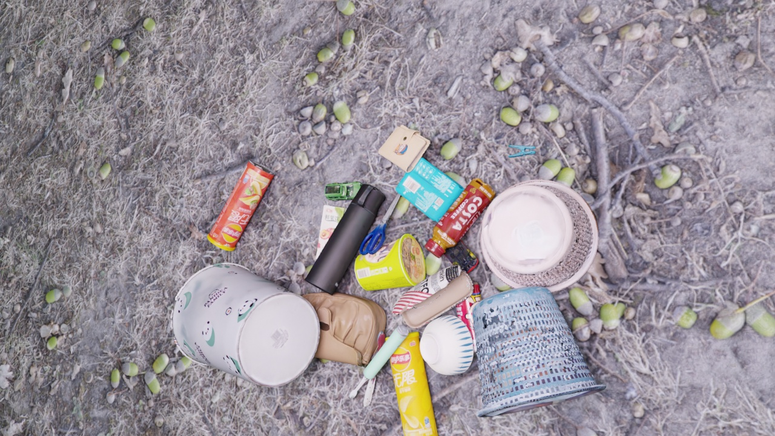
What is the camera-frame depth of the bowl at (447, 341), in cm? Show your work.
Edges: (447, 315), (447, 375)
Real size across the line of sight ≈ 11.8 cm
Size in the image = 375 - 315 = 60 px
Focal length ≈ 560 px
Distance from the camera = focal length * real size / size in the image = 560 * 11.8 / 60 = 110.1 cm
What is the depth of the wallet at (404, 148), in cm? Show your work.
Edges: (417, 130), (392, 163)
Real size across the line of sight ≈ 8.8 cm
Size in the image = sqrt((417 - 392)^2 + (163 - 130)^2) = 41 px
Distance from the camera = focal length * real size / size in the image = 560 * 8.8 / 41 = 120.2 cm
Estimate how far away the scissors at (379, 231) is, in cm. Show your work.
Edges: (400, 196), (359, 252)
Real size across the line of sight ≈ 14.8 cm
Size in the image = sqrt((400 - 359)^2 + (252 - 196)^2) = 69 px
Distance from the camera = focal length * real size / size in the image = 560 * 14.8 / 69 = 120.1 cm
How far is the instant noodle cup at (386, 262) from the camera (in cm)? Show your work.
Edges: (354, 263), (425, 263)
Real size across the line of sight ≈ 14.9 cm
Size in the image = 425 - 354 = 71 px
Distance from the camera = focal length * real size / size in the image = 560 * 14.9 / 71 = 117.5 cm
